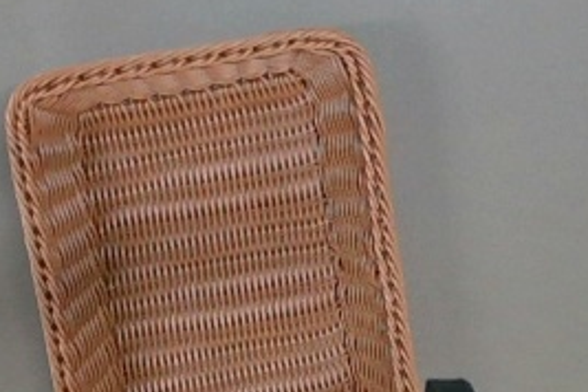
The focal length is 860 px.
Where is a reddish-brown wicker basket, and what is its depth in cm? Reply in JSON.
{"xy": [214, 287], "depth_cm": 62.6}
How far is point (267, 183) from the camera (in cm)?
61.9
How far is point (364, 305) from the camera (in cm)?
60.3
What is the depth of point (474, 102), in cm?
61.7
